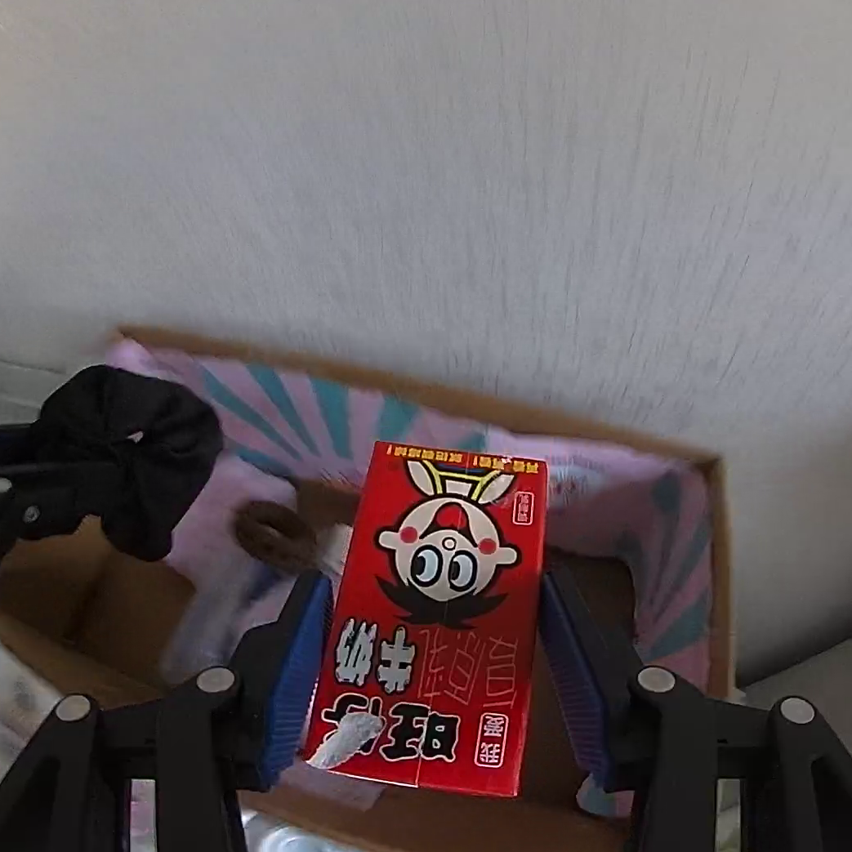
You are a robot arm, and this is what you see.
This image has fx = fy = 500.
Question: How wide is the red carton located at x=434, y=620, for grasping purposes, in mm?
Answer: 45 millimeters

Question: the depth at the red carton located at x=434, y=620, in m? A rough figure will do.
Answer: 0.11 meters

